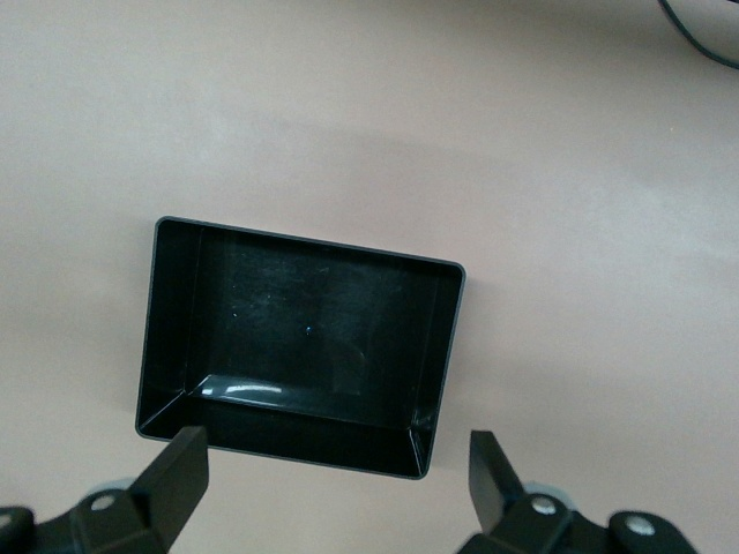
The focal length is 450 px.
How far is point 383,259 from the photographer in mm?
559

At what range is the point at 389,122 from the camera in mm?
544

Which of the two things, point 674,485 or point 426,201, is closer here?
point 426,201

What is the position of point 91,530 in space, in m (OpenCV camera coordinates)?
(-0.061, 0.055, 0.096)

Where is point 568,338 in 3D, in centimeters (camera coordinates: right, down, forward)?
(25.2, 7.7, 57.1)

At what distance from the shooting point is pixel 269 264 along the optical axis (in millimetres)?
560

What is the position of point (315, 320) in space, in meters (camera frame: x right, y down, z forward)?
(-0.072, 0.053, 0.567)

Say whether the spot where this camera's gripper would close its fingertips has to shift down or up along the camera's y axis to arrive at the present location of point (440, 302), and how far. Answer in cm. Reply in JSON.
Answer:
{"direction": "up", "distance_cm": 3.1}

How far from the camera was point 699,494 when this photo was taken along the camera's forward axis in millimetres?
591

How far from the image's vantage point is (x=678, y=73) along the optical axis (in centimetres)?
54.0

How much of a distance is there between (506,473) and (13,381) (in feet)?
2.227

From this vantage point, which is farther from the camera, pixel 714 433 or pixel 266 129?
pixel 714 433

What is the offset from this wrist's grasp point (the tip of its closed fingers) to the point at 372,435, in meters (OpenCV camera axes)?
(0.011, 0.135, 0.388)

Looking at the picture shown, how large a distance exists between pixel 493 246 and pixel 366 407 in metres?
0.263

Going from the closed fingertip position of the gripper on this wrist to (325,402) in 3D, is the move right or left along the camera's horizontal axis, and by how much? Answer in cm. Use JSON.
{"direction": "left", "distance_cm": 5.1}

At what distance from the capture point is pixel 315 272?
56.1cm

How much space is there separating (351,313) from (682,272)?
42.4 centimetres

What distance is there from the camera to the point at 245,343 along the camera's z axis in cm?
57.1

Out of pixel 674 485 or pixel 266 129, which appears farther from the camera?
pixel 674 485

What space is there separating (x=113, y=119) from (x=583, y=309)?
0.631 m

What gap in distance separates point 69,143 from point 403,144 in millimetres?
410

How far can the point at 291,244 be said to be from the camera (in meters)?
0.556

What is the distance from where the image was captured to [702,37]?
534mm

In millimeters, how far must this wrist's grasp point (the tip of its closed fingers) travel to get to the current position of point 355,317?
404

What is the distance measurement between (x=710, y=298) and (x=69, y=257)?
0.816 meters
